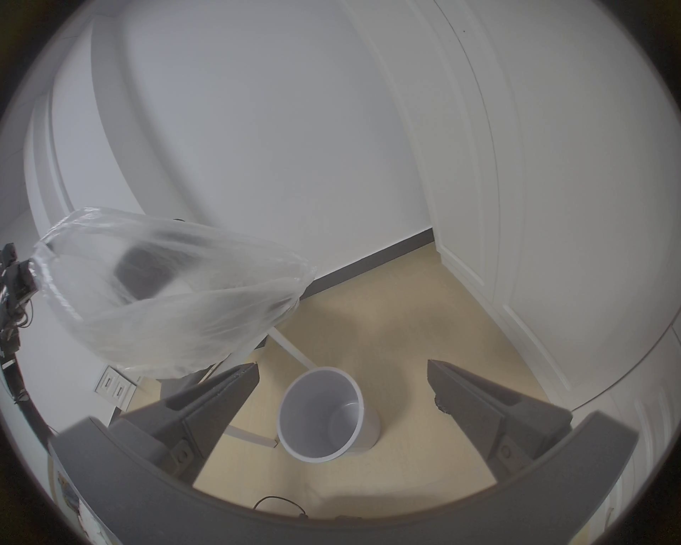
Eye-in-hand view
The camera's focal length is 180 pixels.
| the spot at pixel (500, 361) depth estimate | 419 millimetres |
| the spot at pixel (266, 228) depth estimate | 897 millimetres |
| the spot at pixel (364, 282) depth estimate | 1026 millimetres |
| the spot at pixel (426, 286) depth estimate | 803 millimetres |
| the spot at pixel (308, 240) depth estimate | 957 millimetres |
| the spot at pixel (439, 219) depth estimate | 656 millimetres |
